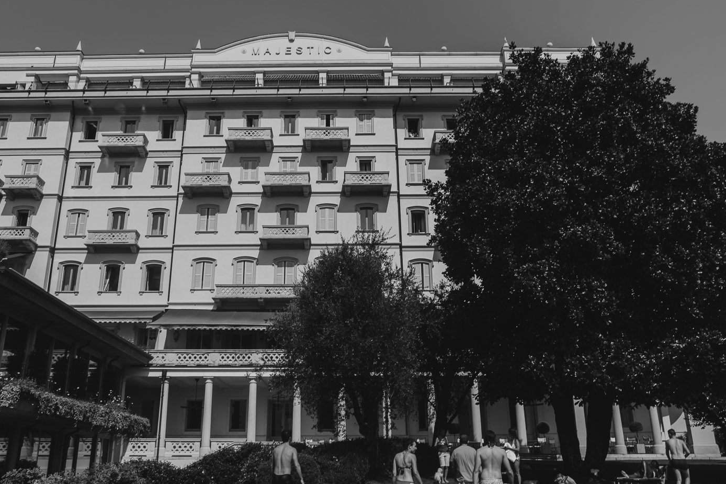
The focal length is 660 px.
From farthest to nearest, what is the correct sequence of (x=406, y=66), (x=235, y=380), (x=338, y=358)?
(x=406, y=66) → (x=235, y=380) → (x=338, y=358)

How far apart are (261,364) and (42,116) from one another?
74.4ft

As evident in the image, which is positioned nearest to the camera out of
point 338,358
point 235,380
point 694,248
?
point 694,248

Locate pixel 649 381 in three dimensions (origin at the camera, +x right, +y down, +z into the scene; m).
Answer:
(8.07, 3.93, 18.70)

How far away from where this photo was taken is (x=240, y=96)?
42.9 metres

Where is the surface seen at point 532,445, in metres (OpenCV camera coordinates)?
(9.12, 10.95, 35.40)

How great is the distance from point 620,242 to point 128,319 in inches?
1096

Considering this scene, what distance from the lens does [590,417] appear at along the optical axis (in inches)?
861

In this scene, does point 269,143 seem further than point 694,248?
Yes

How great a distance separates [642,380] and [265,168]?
94.1ft

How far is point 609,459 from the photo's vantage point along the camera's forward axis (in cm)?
3282

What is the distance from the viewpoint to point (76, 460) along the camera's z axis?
2710cm

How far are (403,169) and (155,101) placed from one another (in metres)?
16.9

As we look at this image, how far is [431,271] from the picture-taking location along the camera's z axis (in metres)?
39.9

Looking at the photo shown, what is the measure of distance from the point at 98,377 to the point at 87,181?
16064 millimetres

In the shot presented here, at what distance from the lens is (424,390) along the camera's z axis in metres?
27.4

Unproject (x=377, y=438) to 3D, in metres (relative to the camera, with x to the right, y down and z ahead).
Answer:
(0.54, 7.18, 23.84)

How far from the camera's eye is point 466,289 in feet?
75.8

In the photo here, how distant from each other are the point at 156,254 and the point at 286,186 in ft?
29.4

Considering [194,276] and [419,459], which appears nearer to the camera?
[419,459]

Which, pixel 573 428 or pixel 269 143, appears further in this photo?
pixel 269 143

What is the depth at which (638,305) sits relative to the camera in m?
20.4

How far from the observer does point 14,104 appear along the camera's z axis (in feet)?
138
